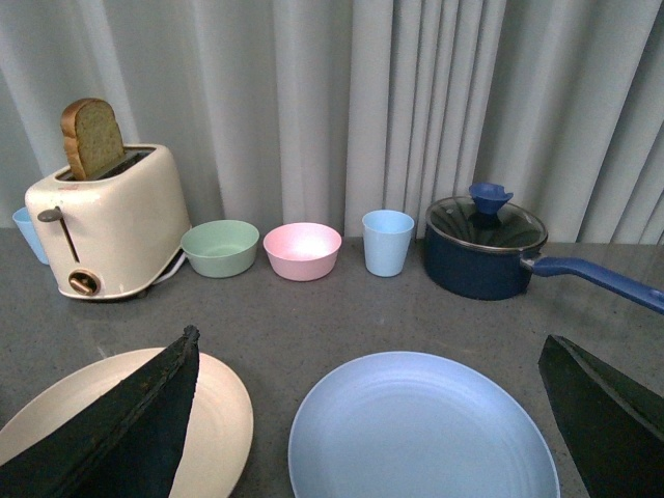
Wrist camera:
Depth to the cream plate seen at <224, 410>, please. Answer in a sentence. The camera sees the cream plate seen at <224, 410> at a depth of 393mm.
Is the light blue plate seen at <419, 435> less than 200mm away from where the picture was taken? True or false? False
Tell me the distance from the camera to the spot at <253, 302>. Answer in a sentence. The camera depth at the spot at <253, 302> is 568mm.
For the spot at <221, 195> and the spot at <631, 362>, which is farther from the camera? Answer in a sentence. In terms of distance to the camera, between the spot at <221, 195> and the spot at <631, 362> the larger belongs to the spot at <221, 195>.
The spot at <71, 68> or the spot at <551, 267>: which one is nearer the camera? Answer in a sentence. Comparing the spot at <71, 68> with the spot at <551, 267>, the nearer to the camera is the spot at <551, 267>.
